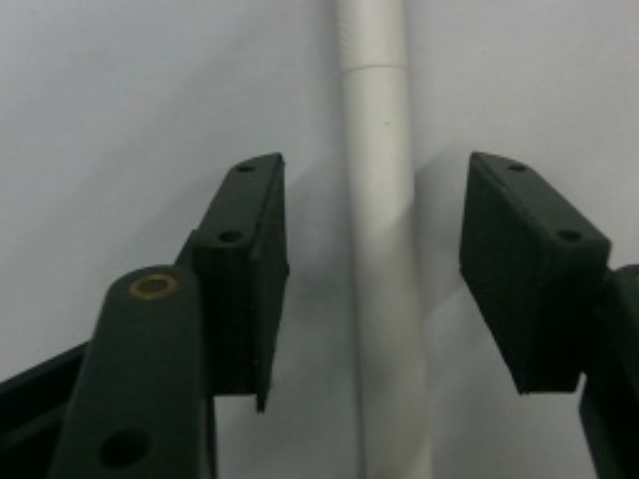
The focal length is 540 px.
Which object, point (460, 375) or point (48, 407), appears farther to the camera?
point (460, 375)

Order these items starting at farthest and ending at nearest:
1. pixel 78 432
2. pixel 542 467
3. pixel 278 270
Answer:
1. pixel 542 467
2. pixel 278 270
3. pixel 78 432

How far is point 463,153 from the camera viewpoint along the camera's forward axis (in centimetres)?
11.3

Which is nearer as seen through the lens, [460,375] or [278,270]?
[278,270]

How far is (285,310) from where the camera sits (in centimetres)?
11.8

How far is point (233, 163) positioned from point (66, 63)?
4.2cm

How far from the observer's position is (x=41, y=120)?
118mm

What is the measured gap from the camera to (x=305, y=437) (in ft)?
0.389

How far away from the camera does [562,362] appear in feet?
0.244

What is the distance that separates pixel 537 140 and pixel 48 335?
11.4 centimetres

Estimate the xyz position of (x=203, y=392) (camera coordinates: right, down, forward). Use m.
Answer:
(-0.013, 0.017, 0.062)

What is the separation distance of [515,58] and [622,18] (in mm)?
24

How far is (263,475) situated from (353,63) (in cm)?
8.8

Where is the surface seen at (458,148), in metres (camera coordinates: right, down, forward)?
(0.029, -0.019, 0.113)

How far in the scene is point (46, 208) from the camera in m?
0.120

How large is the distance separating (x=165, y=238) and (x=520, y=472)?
9.1 cm

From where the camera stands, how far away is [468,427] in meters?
0.116

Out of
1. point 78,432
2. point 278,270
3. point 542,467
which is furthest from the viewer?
point 542,467

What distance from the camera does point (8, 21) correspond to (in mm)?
118

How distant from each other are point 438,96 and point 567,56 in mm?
28

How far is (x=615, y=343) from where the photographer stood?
65 millimetres

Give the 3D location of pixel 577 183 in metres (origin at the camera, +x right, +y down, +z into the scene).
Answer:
(0.054, -0.012, 0.111)

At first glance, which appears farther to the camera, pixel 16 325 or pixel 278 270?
pixel 16 325
